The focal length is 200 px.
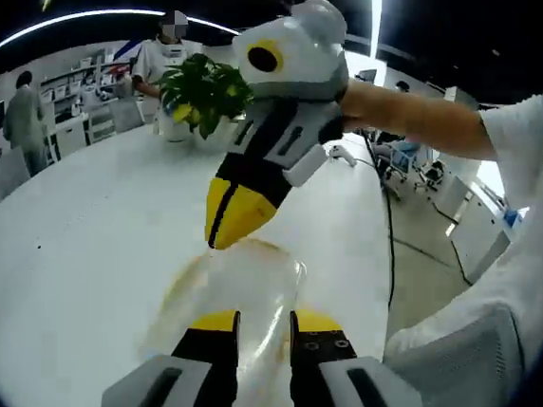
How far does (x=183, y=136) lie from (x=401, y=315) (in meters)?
1.597

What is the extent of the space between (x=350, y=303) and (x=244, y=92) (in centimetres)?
54.2

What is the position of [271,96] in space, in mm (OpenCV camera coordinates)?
(1, -93, 157)

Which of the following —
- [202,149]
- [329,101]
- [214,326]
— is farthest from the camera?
[202,149]

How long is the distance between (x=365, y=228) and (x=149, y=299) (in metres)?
0.406

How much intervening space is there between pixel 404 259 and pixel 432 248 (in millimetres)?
588

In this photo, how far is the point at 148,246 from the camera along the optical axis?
0.265 meters

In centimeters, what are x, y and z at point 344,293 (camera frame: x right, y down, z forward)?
(10.4, 12.5, 25.0)

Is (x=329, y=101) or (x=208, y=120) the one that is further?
(x=208, y=120)

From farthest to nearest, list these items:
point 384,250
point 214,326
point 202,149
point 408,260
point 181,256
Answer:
point 408,260, point 202,149, point 384,250, point 181,256, point 214,326

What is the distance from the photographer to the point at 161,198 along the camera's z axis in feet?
1.209

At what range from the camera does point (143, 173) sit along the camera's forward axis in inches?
17.66

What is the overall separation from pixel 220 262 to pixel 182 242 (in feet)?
0.237

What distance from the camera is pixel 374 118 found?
17.2cm

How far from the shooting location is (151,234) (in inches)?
11.20

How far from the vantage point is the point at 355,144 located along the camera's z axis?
1.043m

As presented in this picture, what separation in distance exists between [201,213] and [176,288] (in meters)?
0.160

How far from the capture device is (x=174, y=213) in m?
0.338

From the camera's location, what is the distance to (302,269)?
10.95 inches

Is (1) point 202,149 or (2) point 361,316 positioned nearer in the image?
(2) point 361,316

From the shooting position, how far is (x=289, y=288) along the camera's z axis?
9.77 inches

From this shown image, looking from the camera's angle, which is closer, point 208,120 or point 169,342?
point 169,342

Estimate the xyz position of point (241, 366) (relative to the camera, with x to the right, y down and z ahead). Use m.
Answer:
(-0.030, 0.166, 0.154)
